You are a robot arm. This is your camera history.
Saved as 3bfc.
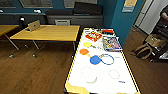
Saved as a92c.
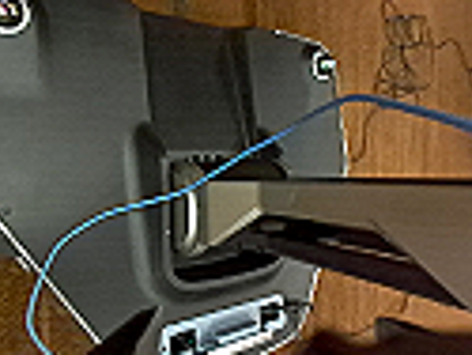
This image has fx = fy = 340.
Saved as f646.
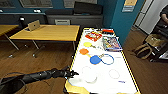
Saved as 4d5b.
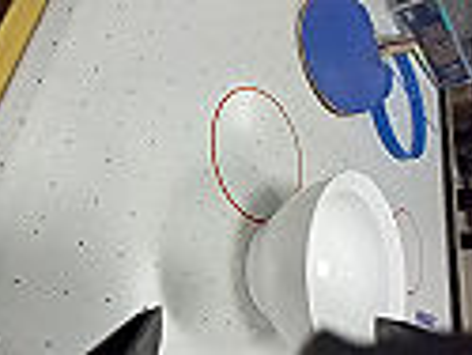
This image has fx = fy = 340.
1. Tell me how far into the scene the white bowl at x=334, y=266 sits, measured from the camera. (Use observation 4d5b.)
12.8 inches.
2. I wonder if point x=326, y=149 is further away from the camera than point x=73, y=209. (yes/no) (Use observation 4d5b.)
Yes.
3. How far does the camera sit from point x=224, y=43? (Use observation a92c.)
24.2 inches.
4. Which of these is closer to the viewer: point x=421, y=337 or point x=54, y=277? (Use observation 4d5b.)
Point x=421, y=337.
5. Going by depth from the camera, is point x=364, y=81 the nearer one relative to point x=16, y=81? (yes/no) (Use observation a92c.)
No.
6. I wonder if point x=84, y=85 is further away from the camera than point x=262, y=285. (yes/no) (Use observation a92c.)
No.
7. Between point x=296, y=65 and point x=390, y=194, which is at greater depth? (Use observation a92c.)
Point x=296, y=65.
